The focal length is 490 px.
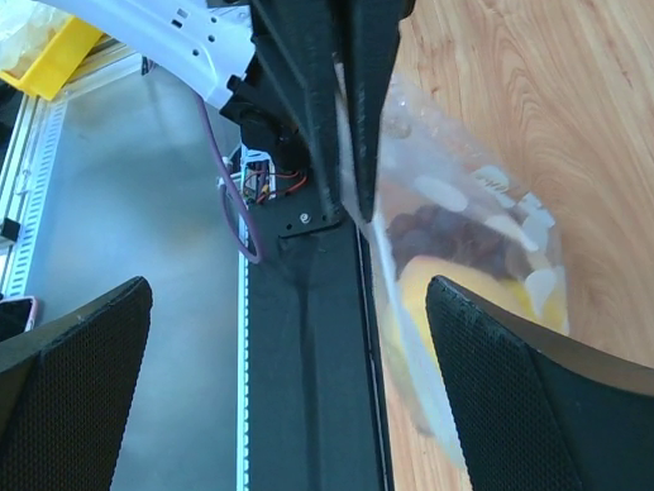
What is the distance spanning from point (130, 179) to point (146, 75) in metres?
0.191

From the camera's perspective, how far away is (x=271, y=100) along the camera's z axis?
1.372ft

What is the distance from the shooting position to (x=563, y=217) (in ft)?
1.380

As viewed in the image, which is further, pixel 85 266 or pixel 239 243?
pixel 85 266

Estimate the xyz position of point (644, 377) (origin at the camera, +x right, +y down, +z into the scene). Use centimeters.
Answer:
(4.7, 2.0, 7.7)

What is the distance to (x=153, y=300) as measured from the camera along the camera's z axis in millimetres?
549

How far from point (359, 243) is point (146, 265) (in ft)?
0.875

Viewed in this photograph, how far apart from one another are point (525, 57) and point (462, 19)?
0.304 ft

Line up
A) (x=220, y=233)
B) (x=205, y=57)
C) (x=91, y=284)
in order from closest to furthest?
(x=205, y=57) → (x=220, y=233) → (x=91, y=284)

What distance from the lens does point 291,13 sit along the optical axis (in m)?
0.124

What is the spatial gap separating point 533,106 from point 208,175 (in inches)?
14.38

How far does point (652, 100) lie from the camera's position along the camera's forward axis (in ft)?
1.405

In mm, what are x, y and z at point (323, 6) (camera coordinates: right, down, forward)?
(-1, -62, 124)

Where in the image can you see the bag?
(469, 206)

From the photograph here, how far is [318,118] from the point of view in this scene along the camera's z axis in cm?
13.9

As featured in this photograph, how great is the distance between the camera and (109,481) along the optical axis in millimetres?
114

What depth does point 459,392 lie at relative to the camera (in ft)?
0.413

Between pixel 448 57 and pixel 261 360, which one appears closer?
pixel 261 360
